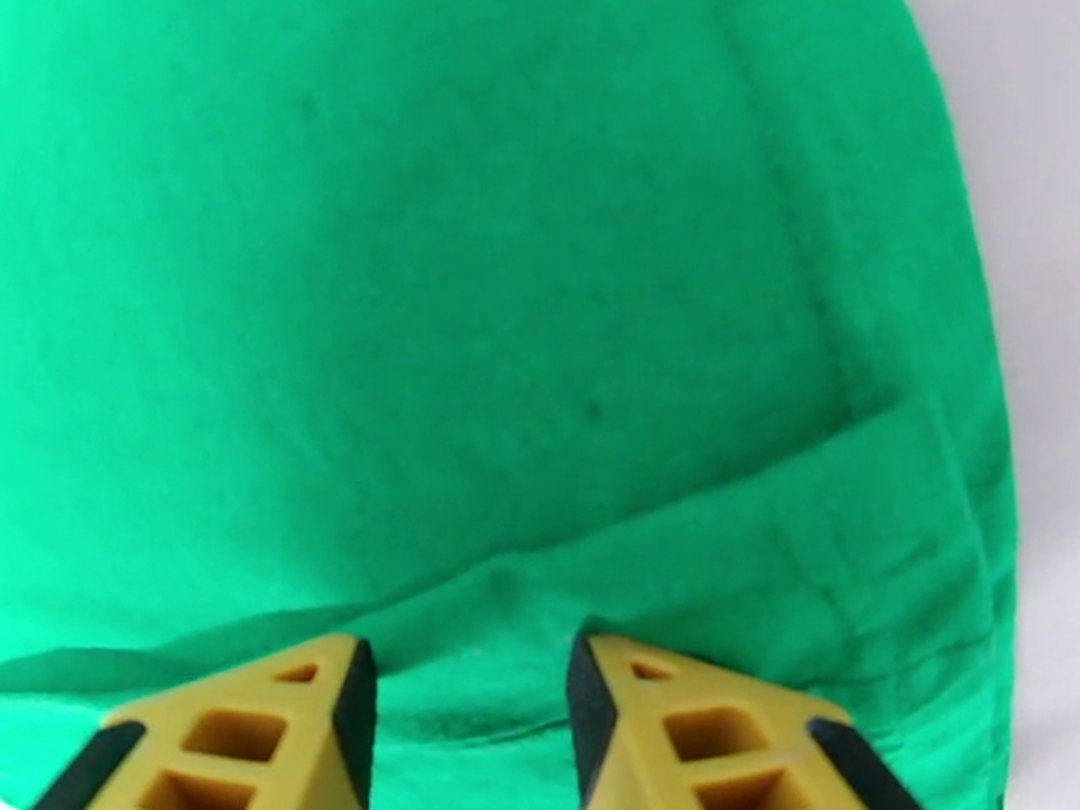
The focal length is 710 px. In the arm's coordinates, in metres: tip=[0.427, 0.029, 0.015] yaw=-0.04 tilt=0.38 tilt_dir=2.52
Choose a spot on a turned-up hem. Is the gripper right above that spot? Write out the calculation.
Turned-up hem: pixel (758, 540)
Going straight down, the gripper lands at: (505, 667)
Error right in the image ≈ 0.030 m
Error up in the image ≈ 0.025 m
Image right, in the arm's axes = (cos(yaw), sin(yaw)) = (cos(-0.04), sin(-0.04)) = (0.999, -0.040)
Image up, in the arm's axes = (-sin(yaw), cos(yaw)) = (0.040, 0.999)
Move = error right · image right + error up · image up = 0.030 · (0.999, -0.040) + 0.025 · (0.040, 0.999) = (0.031, 0.024) m
Target = tip + move = (0.427, 0.029) + (0.031, 0.024) = (0.458, 0.053) m
Distance to move = √(0.031² + 0.024²) = 0.039 m
Lined up (within 0.02 m)? 0.039 ≥ 0.02, so no
